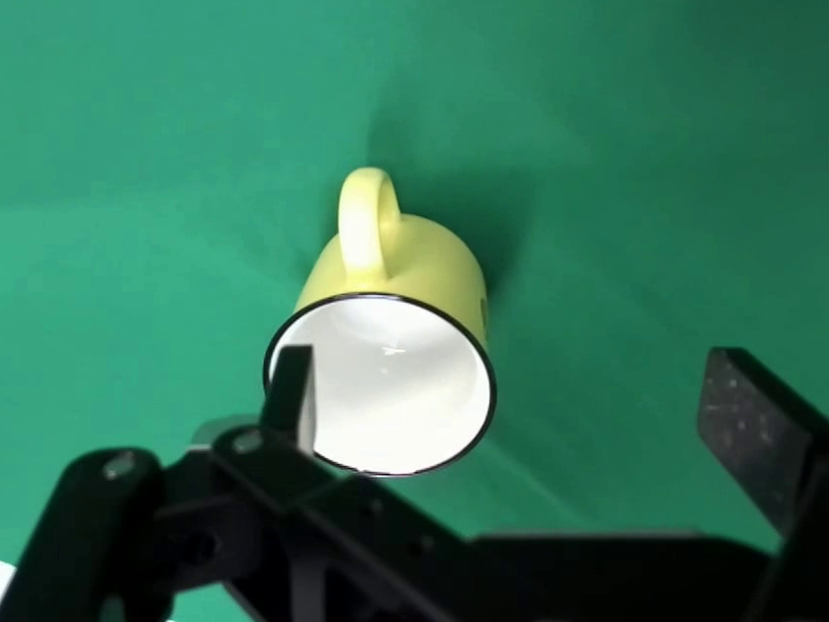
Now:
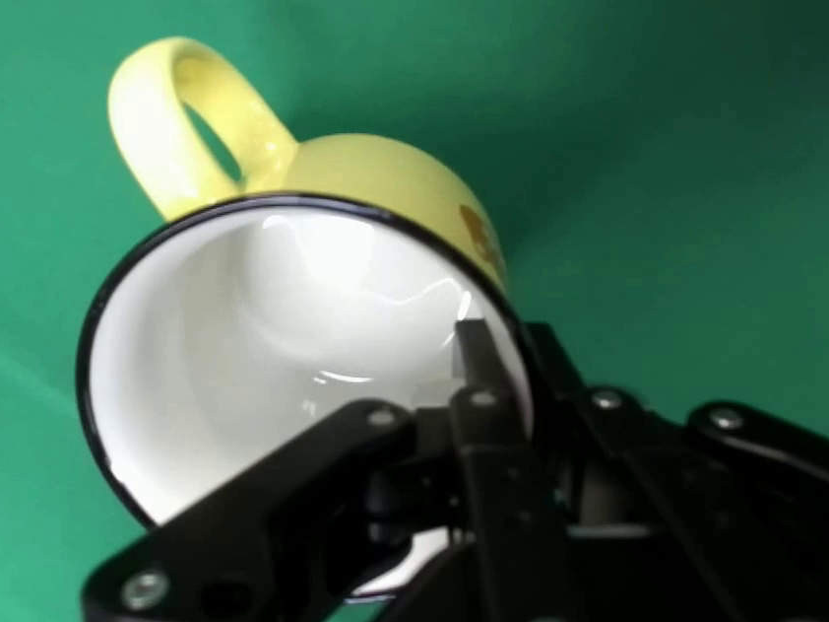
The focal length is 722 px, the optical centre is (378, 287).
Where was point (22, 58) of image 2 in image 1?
[313, 173]
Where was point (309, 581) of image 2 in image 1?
on the gripper
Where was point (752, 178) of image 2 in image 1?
out of view
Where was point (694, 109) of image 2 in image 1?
[816, 113]
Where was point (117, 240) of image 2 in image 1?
hidden
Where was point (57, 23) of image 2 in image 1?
[335, 147]
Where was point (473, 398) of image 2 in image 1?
on the gripper
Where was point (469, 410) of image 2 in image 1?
on the gripper
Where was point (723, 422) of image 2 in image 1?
on the gripper
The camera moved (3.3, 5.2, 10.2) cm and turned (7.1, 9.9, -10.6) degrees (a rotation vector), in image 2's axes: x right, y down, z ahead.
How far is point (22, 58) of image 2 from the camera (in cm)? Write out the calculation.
In image 1: (313, 173)
Lens distortion: small
Without the rotation = (313, 173) rotated by (-7.1, -9.9, 10.6) degrees = (201, 239)
Shift in y = 239 − 58 = 181 px
Pixels from centre = 239 − 287 = -48 px
Depth = (focal length × move down − pixels from centre × move ahead) ÷ shift = (722 × 5.2 − (-48) × 10.2) ÷ 181 = (3754.4 − (-489.6)) ÷ 181 = 4244 ÷ 181 = 23.4 cm
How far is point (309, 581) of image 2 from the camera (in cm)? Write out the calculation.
In image 1: it moves with the camera, so can't triangulate
Depth ≈ 10.3 cm
